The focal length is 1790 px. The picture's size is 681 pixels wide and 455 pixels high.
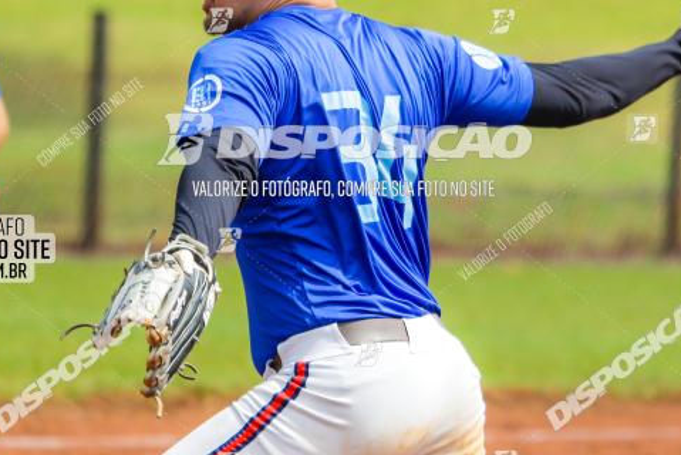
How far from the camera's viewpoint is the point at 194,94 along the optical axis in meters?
4.07

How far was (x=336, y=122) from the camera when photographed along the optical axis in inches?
170

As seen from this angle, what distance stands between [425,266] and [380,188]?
0.33 m

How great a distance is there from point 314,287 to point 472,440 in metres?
0.55

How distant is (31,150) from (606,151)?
20.9 feet

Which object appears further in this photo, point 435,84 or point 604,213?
point 604,213

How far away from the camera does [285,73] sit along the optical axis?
425 centimetres

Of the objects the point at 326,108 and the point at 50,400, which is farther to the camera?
the point at 50,400

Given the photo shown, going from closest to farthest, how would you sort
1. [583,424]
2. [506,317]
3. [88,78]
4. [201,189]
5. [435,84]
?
[201,189] < [435,84] < [583,424] < [506,317] < [88,78]

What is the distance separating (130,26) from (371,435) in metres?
23.4

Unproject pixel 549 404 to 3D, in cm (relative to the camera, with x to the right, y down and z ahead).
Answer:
(131, 111, 1129)

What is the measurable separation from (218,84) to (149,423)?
6656mm

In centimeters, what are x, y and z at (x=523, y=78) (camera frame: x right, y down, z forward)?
(50, -40, 485)

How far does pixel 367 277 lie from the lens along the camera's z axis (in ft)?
14.4

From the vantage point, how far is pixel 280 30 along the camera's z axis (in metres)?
4.36

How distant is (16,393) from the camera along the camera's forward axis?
10.9m

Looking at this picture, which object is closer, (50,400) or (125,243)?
(50,400)

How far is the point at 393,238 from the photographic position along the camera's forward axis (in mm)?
4463

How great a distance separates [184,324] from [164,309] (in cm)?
9

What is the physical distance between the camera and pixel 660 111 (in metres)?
19.8

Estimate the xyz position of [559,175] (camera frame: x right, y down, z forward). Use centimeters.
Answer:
(233, -55, 1901)

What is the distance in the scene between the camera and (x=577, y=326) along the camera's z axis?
13.6 metres

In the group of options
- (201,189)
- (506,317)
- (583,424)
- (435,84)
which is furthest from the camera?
(506,317)
